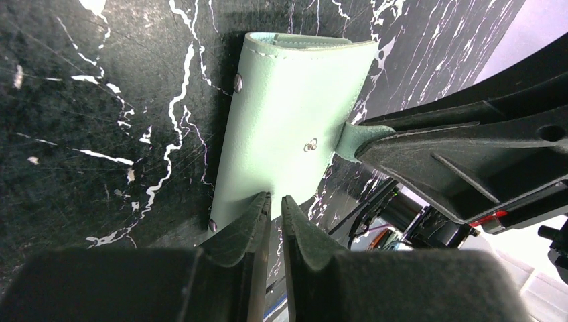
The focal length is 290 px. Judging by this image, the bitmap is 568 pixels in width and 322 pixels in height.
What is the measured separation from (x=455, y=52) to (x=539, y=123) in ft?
0.811

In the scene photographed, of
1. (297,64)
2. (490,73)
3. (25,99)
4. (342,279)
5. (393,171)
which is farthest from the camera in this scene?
(490,73)

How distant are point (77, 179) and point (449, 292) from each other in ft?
0.311

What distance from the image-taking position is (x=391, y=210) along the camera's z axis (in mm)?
517

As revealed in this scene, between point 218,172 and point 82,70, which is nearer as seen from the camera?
point 82,70

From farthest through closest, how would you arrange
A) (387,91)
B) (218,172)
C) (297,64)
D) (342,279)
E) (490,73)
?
(490,73) → (387,91) → (218,172) → (297,64) → (342,279)

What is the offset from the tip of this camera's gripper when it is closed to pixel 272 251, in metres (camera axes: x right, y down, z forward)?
(-0.003, 0.057, 0.100)

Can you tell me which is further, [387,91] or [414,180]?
[387,91]

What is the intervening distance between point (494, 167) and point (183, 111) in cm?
14.9

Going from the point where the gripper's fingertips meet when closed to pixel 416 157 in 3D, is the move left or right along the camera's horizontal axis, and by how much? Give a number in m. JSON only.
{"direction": "right", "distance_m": 0.070}

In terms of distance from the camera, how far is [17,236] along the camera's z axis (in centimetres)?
8.1

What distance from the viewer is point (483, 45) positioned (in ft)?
1.416

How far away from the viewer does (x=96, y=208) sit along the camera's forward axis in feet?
0.311

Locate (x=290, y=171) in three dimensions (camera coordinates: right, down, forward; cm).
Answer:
(0.6, 0.4, 14.8)

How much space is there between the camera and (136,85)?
3.22 inches

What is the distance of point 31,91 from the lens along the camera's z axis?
65 mm

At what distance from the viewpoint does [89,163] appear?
8.4 cm

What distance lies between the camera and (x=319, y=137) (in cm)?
14.6

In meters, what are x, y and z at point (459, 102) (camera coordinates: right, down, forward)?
(0.093, -0.031, 0.147)

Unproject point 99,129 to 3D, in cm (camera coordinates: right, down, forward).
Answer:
(-5.1, -1.0, 8.1)

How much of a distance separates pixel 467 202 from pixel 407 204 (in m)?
0.374

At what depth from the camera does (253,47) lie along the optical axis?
0.092m

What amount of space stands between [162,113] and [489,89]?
15.6 centimetres

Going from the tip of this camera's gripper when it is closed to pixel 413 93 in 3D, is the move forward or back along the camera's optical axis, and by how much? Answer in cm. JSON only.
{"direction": "forward", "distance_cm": 14.7}

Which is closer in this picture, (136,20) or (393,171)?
(136,20)

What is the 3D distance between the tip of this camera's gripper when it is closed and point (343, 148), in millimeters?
49
